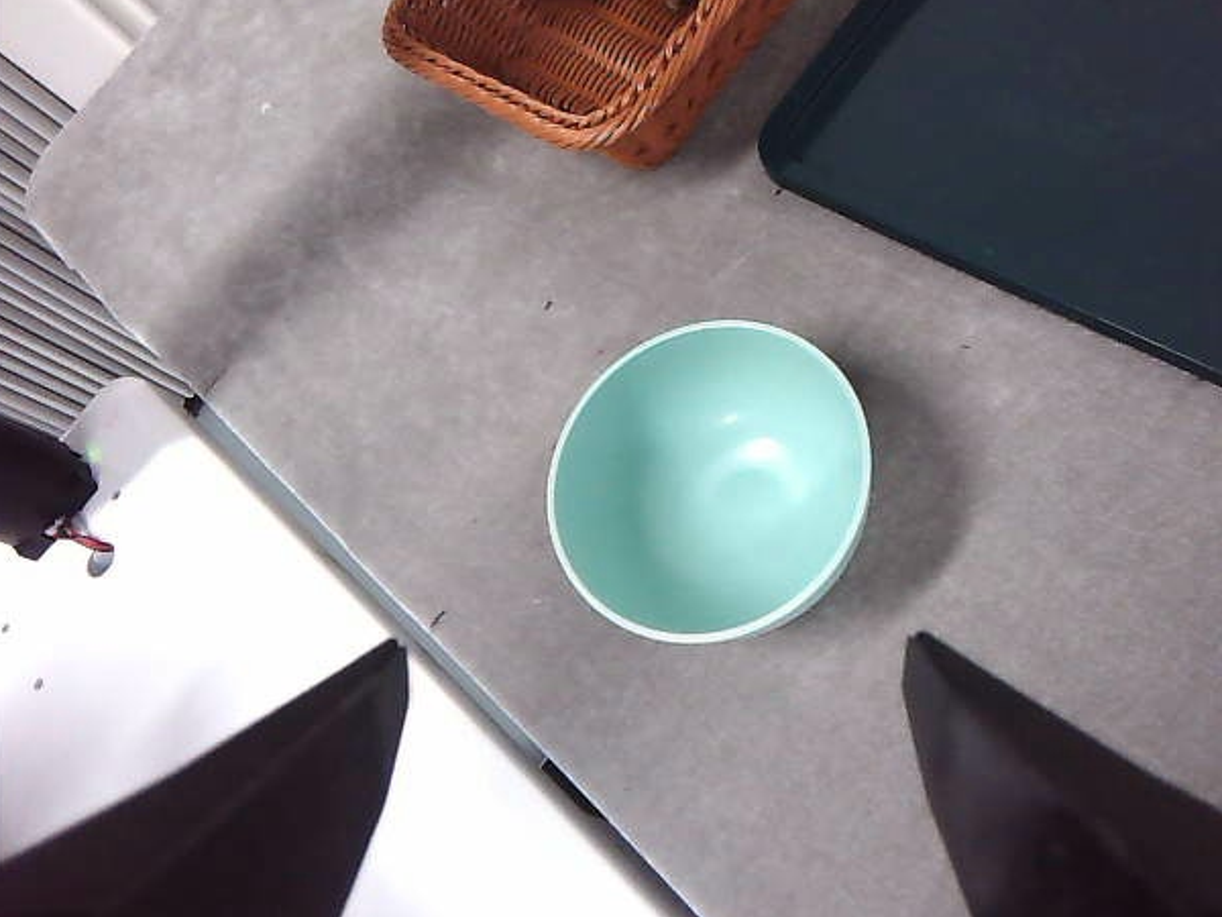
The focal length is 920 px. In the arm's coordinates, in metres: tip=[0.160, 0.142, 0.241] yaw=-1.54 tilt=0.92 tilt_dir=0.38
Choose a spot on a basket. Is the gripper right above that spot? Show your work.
Basket: pixel (577, 49)
Spot straight below the gripper: (926, 821)
Offset right in the picture ≈ -0.132 m
Offset up in the picture ≈ 0.386 m
Picture right, in the arm's axes = (cos(yaw), sin(yaw)) = (cos(-1.54), sin(-1.54)) = (0.031, -1.000)
Picture up, in the arm's axes = (-sin(yaw), cos(yaw)) = (1.000, 0.031)
Move = offset right × picture right + offset up × picture up = -0.132 × (0.031, -1.000) + 0.386 × (1.000, 0.031) = (0.382, 0.144) m
Target = tip + move = (0.160, 0.142) + (0.382, 0.144) = (0.542, 0.286) m
Length of the move = √(0.382² + 0.144²) = 0.408 m
Lined up (within 0.02 m)? 0.408 ≥ 0.02, so no
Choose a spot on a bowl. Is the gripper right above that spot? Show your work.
Bowl: pixel (709, 479)
Spot straight below the gripper: (926, 821)
Offset right in the picture ≈ -0.069 m
Offset up in the picture ≈ 0.130 m
Picture right, in the arm's axes = (cos(yaw), sin(yaw)) = (cos(-1.54), sin(-1.54)) = (0.031, -1.000)
Picture up, in the arm's axes = (-sin(yaw), cos(yaw)) = (1.000, 0.031)
Move = offset right × picture right + offset up × picture up = -0.069 × (0.031, -1.000) + 0.130 × (1.000, 0.031) = (0.128, 0.073) m
Target = tip + move = (0.160, 0.142) + (0.128, 0.073) = (0.288, 0.215) m
Length of the move = √(0.128² + 0.073²) = 0.147 m
Lined up (within 0.02 m)? 0.147 ≥ 0.02, so no
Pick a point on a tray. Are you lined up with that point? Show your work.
Tray: pixel (1049, 166)
Spot straight below the gripper: (926, 821)
Offset right in the picture ≈ 0.080 m
Offset up in the picture ≈ 0.243 m
Picture right, in the arm's axes = (cos(yaw), sin(yaw)) = (cos(-1.54), sin(-1.54)) = (0.031, -1.000)
Picture up, in the arm's axes = (-sin(yaw), cos(yaw)) = (1.000, 0.031)
Move = offset right × picture right + offset up × picture up = 0.080 × (0.031, -1.000) + 0.243 × (1.000, 0.031) = (0.245, -0.072) m
Target = tip + move = (0.160, 0.142) + (0.245, -0.072) = (0.405, 0.070) m
Length of the move = √(0.245² + (-0.072)²) = 0.255 m
Lined up (within 0.02 m)? 0.255 ≥ 0.02, so no
